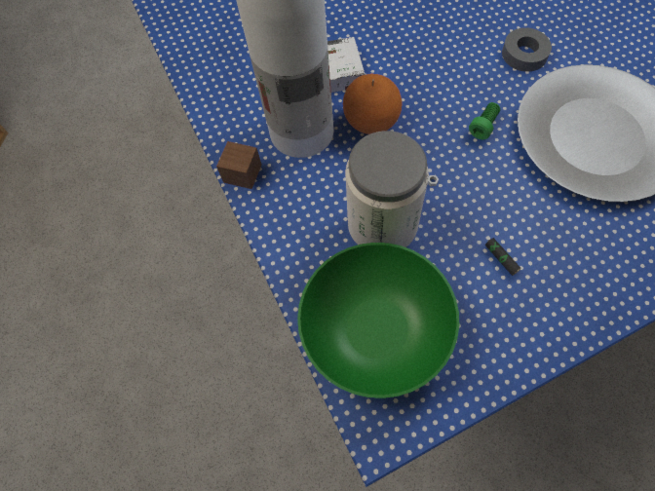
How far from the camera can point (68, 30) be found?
1.84 meters

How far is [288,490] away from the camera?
3.948 feet

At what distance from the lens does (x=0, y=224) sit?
1.53 meters

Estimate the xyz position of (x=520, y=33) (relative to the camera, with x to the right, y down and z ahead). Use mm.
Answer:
(286, -313, 783)

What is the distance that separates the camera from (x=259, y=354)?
1338 mm

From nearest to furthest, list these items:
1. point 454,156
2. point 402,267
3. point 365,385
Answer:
1. point 365,385
2. point 402,267
3. point 454,156

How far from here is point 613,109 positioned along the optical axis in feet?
2.41

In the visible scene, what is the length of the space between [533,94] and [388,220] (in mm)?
328

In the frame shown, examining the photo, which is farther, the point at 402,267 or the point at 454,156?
the point at 454,156

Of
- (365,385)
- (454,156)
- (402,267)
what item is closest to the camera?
(365,385)

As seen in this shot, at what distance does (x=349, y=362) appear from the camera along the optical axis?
1.973ft

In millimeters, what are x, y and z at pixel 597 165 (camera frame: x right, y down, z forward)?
(358, -107, 698)

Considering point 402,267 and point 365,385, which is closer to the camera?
point 365,385

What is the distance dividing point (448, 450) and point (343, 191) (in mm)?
784

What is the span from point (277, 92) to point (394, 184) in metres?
0.18

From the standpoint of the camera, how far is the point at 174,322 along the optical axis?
1.39 metres

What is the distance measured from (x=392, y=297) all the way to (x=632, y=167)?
0.37 meters

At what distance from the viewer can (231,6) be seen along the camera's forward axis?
33.85 inches

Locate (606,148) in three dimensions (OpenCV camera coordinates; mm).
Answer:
(377, -131, 708)

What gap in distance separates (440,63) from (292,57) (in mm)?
308

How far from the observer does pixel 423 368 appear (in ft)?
1.89

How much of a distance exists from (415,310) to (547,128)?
32.5 centimetres
